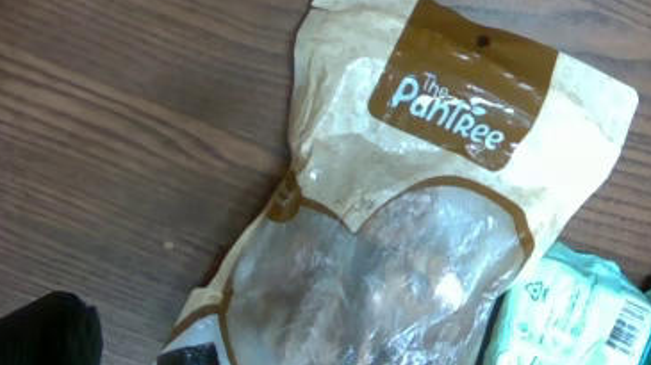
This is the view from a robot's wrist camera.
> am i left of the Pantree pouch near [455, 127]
Yes.
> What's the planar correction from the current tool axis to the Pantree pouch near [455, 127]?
It's 3.6 cm right and 4.0 cm down.
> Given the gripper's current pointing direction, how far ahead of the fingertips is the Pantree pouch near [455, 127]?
15.4 cm ahead.
